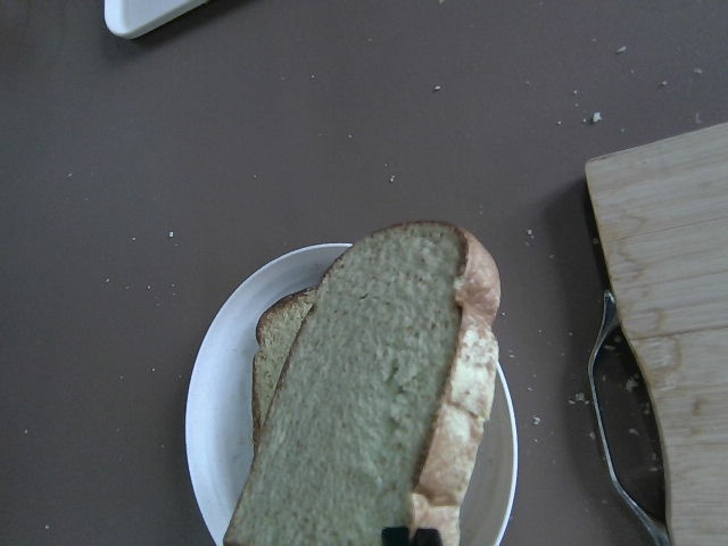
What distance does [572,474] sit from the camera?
24.8 cm

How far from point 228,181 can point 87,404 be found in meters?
0.210

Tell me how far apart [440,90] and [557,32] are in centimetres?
6.8

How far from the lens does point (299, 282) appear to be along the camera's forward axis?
0.317m

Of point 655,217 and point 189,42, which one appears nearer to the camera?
point 655,217

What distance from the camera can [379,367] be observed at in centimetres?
16.4

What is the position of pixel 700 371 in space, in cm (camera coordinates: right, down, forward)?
(13.4, 4.0, 21.0)

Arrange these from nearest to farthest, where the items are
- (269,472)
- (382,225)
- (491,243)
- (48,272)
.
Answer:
(269,472) → (491,243) → (382,225) → (48,272)

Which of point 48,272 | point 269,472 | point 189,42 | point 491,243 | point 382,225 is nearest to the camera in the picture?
point 269,472

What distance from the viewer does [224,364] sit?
33.1 cm

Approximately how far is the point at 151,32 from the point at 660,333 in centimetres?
43.0

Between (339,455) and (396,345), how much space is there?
1.50 inches

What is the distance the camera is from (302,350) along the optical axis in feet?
0.635

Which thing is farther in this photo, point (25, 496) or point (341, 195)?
point (25, 496)

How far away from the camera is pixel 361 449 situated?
0.515ft

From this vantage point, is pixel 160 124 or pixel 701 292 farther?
pixel 160 124

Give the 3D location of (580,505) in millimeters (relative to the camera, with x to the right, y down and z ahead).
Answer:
(100, 109, 244)

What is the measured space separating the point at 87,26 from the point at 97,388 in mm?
324

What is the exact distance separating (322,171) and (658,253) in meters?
0.197

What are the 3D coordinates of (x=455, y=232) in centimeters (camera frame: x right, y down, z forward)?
(2.8, -1.2, 16.6)

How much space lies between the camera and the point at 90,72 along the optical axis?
0.465m

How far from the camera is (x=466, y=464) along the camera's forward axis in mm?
141

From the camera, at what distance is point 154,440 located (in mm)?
373
